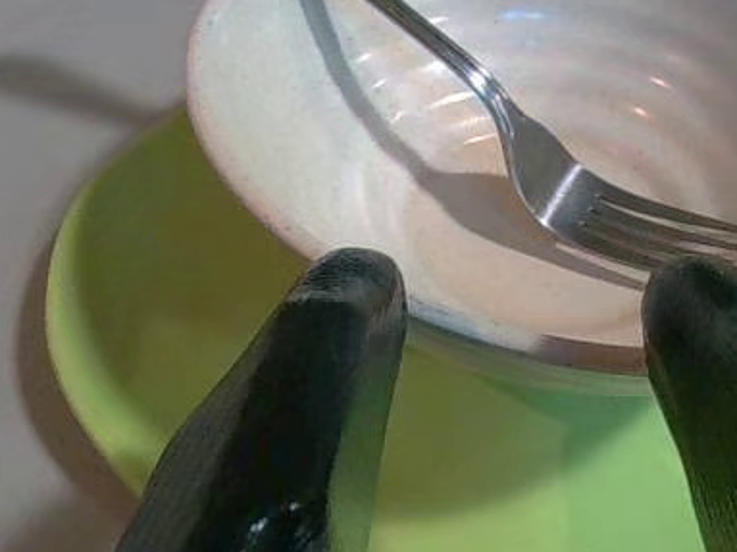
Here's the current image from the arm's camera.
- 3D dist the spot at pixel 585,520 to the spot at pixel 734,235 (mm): 76
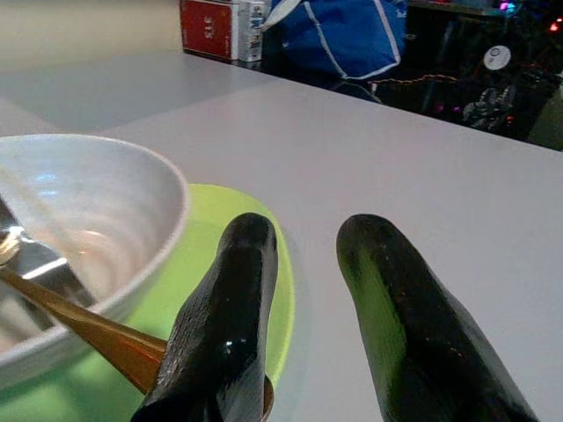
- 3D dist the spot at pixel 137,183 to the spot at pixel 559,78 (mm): 1032
